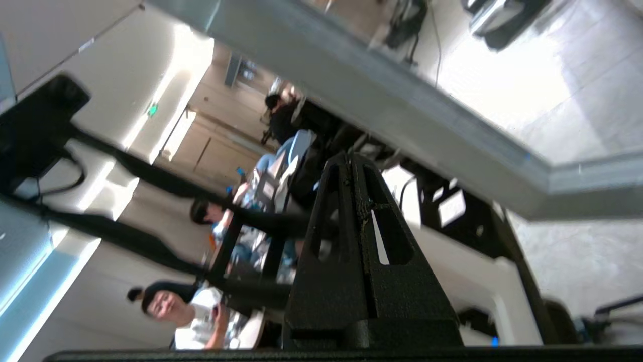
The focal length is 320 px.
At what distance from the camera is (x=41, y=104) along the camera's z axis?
25.7cm

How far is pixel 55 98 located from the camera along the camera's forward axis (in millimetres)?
262
